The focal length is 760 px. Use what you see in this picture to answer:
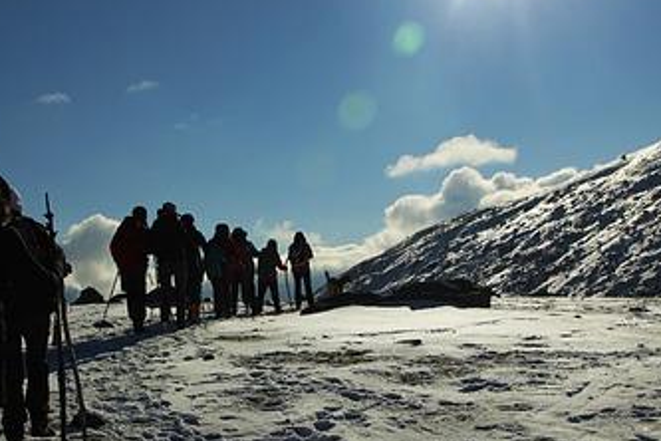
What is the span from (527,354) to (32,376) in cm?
775

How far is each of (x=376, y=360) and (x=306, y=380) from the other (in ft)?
6.78

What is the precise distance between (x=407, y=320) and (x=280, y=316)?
20.7ft

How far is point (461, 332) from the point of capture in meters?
16.1

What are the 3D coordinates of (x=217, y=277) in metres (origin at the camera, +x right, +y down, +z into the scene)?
(-3.70, 1.85, 24.25)

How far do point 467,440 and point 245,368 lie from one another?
554 cm

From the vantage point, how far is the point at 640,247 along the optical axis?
52516 mm

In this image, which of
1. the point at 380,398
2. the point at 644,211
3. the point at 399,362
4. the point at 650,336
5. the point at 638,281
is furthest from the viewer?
the point at 644,211

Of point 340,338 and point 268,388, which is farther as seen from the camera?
point 340,338

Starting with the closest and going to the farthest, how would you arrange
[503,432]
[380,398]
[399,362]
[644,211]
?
[503,432]
[380,398]
[399,362]
[644,211]

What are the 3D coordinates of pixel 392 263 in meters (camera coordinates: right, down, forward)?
(6.19, 4.57, 81.13)

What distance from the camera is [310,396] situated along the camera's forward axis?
9.73 m

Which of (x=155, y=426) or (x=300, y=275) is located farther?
(x=300, y=275)

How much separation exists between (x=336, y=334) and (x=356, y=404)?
766cm

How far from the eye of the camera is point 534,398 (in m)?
9.18

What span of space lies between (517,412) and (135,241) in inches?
459

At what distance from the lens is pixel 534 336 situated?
14847 mm

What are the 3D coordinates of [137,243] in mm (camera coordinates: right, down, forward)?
(-4690, 564, 17956)

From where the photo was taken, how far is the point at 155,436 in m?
8.02

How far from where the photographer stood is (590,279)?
5083 cm

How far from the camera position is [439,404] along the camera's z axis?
9015 mm

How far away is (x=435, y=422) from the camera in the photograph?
8.18 m
